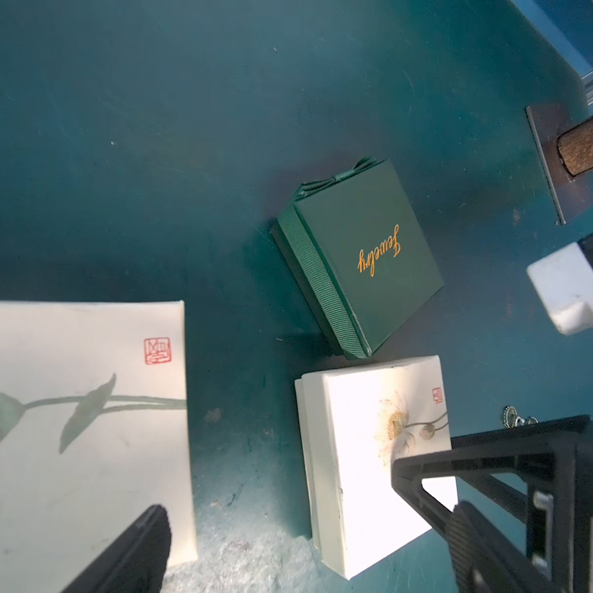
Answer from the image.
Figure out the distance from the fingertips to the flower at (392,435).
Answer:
That's about 8.5 cm.
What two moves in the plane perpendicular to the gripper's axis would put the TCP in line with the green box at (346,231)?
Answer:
To line the gripper up with the green box at (346,231) in its own frame, it should move 1.9 cm right and 4.6 cm up.
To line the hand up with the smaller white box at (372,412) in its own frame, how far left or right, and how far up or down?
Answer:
The gripper should go 3.1 cm right and 2.6 cm down.
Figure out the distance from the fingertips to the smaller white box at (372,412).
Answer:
That's about 7.5 cm.
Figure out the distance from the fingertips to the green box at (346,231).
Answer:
That's about 12.2 cm.
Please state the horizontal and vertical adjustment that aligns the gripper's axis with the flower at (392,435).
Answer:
To line the gripper up with the flower at (392,435) in its own frame, it should move 4.2 cm right and 4.0 cm down.
